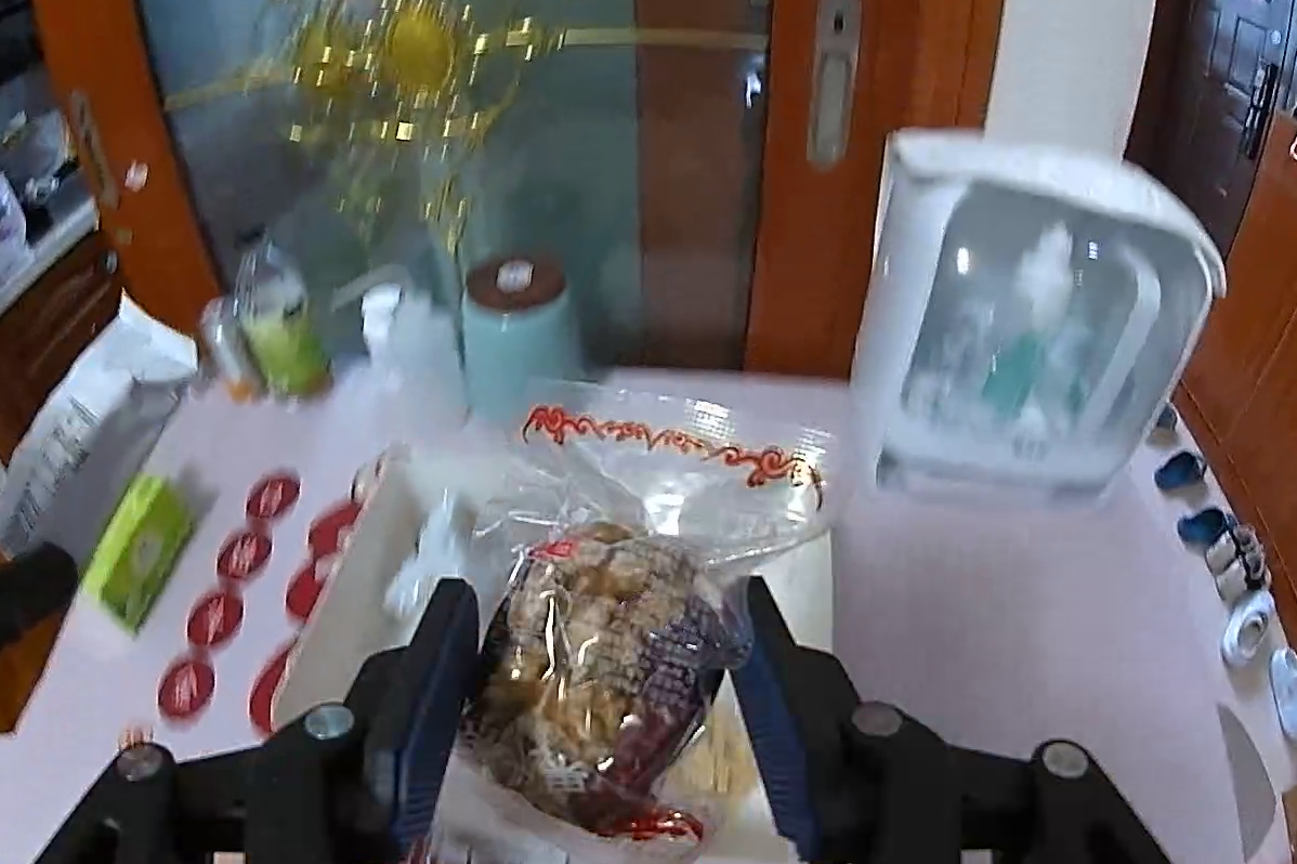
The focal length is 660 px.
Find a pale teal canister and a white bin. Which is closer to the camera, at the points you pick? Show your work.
Pale teal canister: at (518, 324), depth ≈ 53.7 cm
White bin: at (361, 575), depth ≈ 42.5 cm
Comparison: 42.5 < 53.7
Answer: white bin
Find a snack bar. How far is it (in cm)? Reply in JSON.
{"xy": [140, 552], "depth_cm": 46.1}
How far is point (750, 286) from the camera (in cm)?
62.3
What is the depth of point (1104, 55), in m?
0.37
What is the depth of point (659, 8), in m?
0.46
